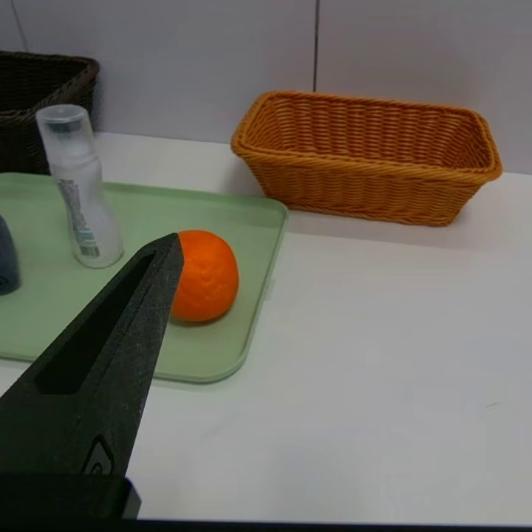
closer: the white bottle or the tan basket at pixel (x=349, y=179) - The white bottle
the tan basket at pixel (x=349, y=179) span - 11 in
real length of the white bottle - 6 in
